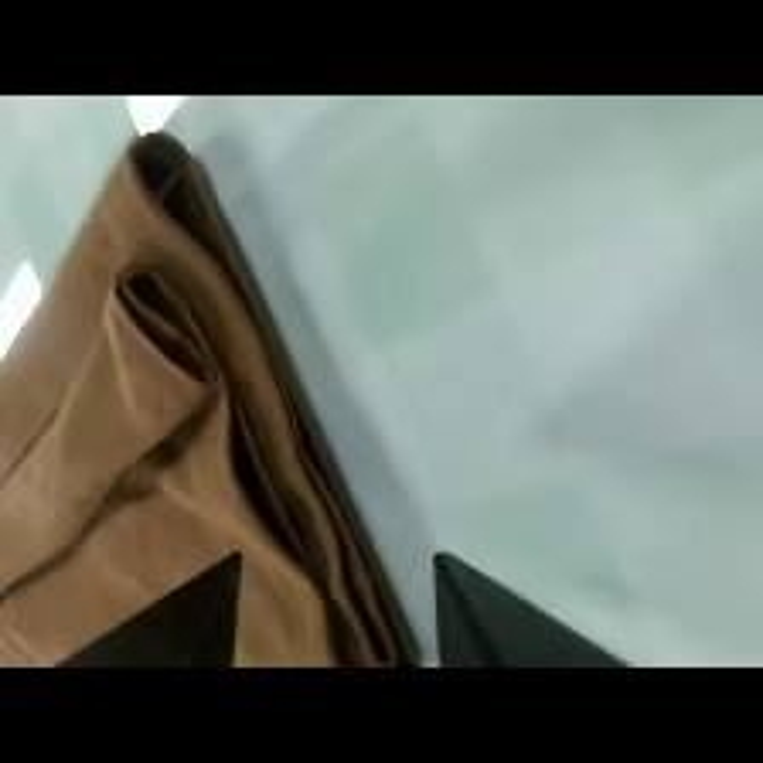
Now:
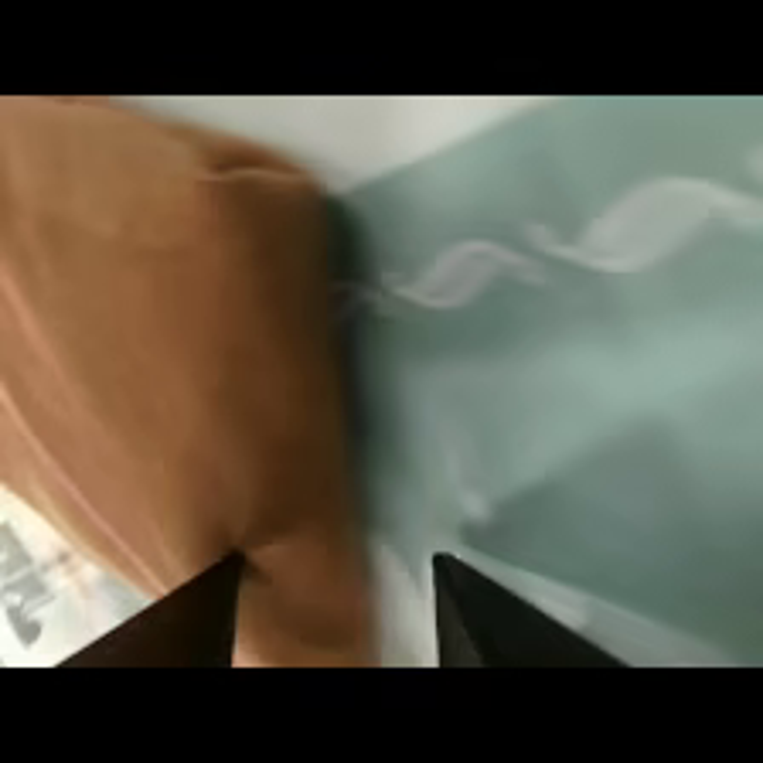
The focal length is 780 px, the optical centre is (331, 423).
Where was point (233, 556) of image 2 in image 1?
on the gripper
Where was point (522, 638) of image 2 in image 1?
on the gripper
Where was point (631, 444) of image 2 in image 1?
out of view
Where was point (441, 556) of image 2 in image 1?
on the gripper
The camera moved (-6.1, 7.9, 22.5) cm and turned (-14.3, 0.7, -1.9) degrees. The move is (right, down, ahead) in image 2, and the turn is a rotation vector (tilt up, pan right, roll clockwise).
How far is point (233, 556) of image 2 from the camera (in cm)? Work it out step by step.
Match in image 1: it moves with the camera, so can't triangulate
Depth ≈ 18.8 cm
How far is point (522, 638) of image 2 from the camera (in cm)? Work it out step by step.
Match in image 1: it moves with the camera, so can't triangulate
Depth ≈ 14.2 cm
